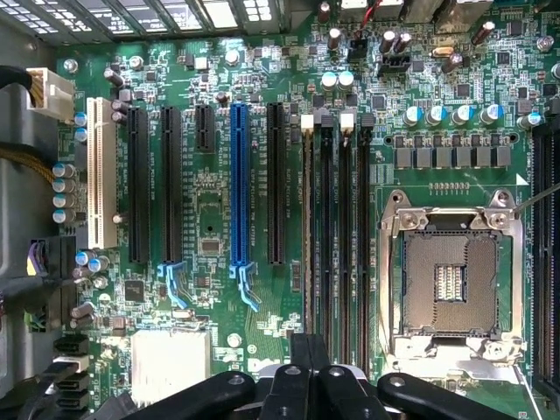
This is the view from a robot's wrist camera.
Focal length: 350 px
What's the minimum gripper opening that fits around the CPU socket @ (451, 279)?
about 7.8 cm
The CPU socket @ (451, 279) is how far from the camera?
about 19.0 cm
